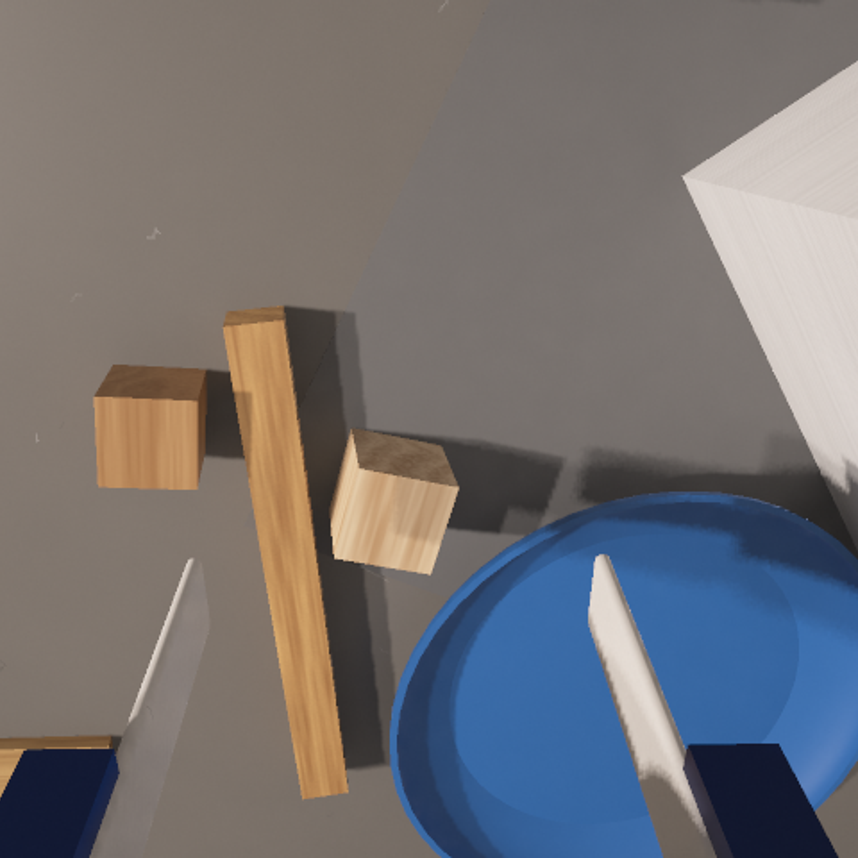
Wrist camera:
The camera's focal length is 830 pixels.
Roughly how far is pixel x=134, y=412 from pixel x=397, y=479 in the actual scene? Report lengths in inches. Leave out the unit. 2.8
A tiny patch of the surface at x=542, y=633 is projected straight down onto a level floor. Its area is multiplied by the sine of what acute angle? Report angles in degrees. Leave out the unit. 90
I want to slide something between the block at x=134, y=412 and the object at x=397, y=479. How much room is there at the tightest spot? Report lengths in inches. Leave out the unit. 1.6
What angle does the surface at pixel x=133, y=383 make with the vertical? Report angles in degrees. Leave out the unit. 0
